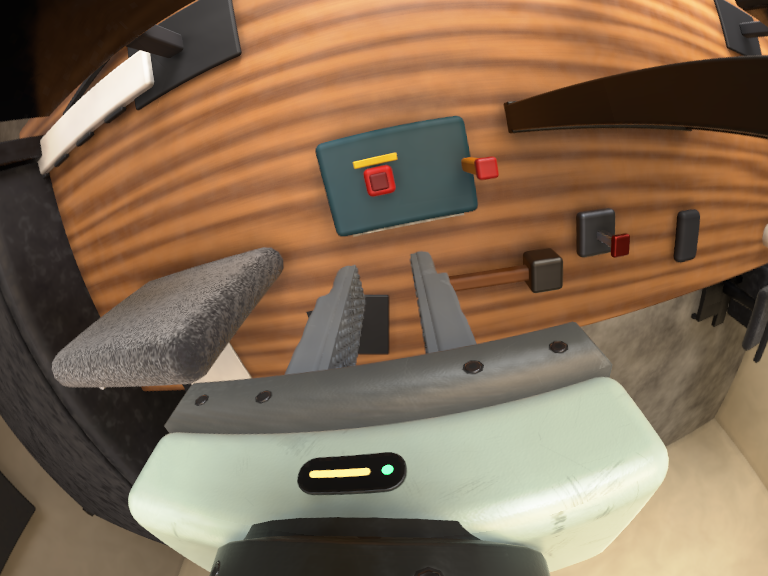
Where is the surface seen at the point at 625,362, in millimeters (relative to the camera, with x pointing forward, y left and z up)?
(1636, -1580, -487)

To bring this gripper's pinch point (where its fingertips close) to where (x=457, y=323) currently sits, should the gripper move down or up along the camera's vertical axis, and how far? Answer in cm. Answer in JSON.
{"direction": "down", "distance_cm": 1.8}

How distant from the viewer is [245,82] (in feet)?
1.568

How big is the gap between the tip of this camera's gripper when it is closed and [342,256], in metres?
0.449

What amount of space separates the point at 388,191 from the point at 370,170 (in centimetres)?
4.2

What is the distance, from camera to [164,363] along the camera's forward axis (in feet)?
0.992

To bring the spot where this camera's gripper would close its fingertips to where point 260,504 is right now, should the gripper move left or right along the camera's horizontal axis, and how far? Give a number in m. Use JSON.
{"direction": "left", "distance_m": 0.023}

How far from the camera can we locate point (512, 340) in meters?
0.072

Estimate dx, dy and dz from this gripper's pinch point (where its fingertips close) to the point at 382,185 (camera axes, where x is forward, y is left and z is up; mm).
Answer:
(269, 4, 145)

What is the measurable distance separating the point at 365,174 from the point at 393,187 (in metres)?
0.046

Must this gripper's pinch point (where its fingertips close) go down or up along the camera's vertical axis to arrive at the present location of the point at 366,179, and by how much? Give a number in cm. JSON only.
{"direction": "up", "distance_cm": 15.6}

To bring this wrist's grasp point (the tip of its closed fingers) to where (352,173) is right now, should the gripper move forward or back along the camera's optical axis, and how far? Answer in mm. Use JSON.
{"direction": "forward", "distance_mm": 286}

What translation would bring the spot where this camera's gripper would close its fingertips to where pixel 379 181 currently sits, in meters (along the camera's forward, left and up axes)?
(0.266, 0.008, 0.150)

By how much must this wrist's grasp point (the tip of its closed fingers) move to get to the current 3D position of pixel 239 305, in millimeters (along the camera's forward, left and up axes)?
(248, 212, -31)

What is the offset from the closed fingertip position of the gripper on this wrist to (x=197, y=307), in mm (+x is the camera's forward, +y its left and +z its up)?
(193, 252, -32)

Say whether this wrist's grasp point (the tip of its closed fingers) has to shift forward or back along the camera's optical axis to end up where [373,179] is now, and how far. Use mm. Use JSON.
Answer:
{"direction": "forward", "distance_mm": 265}

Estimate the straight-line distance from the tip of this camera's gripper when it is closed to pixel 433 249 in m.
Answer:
0.445

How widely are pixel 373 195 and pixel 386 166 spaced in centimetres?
4.9

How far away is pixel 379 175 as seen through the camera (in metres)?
0.448

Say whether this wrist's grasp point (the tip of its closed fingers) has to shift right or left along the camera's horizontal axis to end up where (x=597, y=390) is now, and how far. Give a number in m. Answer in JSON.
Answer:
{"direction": "right", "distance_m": 0.039}
